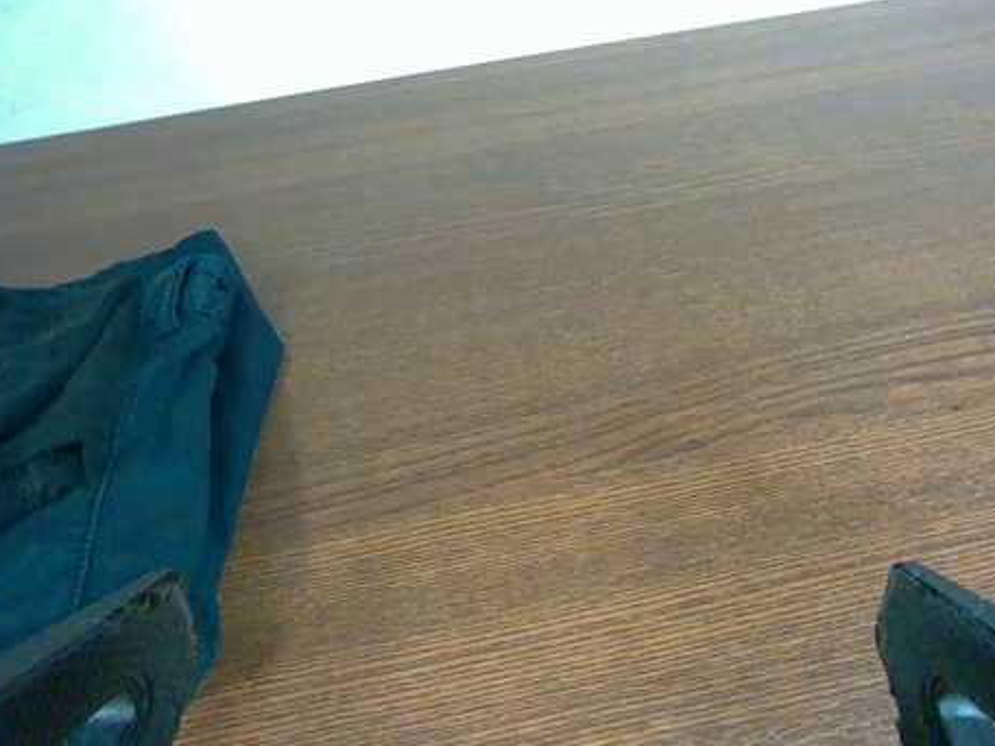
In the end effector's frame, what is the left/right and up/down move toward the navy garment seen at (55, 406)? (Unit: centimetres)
left 17.4 centimetres, then down 5.5 centimetres
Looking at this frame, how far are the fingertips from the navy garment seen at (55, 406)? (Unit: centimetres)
23.4 centimetres
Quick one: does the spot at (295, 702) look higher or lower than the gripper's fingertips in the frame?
lower
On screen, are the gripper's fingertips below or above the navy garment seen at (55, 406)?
below
